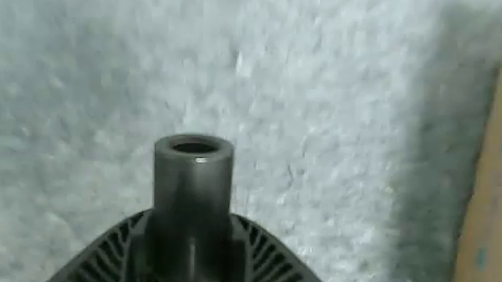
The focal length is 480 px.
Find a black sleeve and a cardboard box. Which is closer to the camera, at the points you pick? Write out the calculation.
Black sleeve: at (193, 189), depth ≈ 10.1 cm
Cardboard box: at (489, 232), depth ≈ 18.8 cm
Compare the depths: 10.1 < 18.8
Closer: black sleeve
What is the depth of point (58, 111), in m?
0.246
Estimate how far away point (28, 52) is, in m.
0.251
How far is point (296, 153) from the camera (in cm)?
22.8
